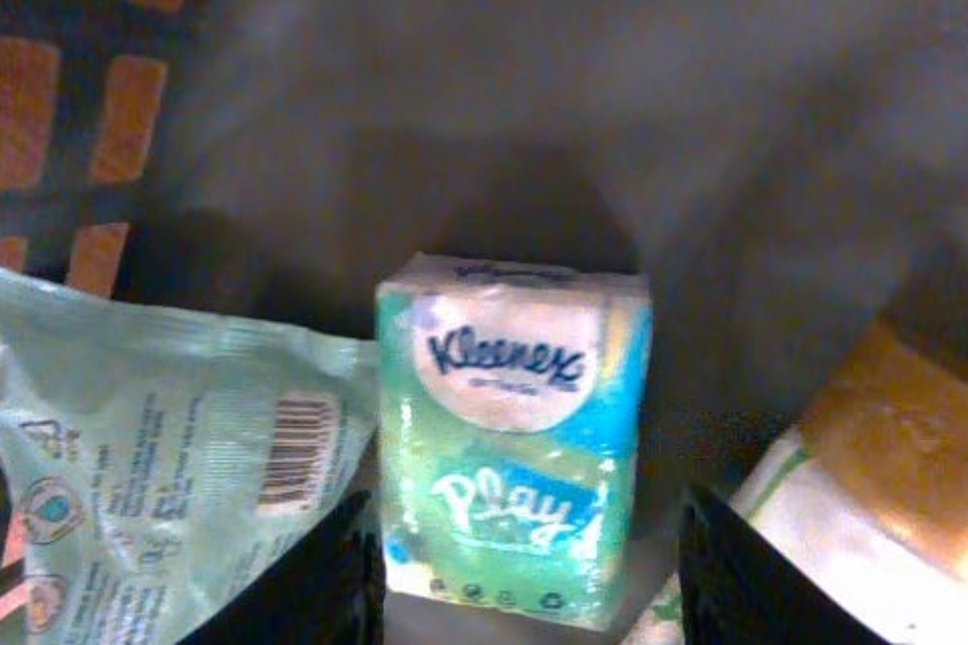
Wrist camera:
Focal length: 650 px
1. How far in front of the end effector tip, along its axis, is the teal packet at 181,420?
That'd be 36 millimetres.
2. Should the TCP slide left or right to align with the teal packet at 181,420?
Left, as far as I can tell.
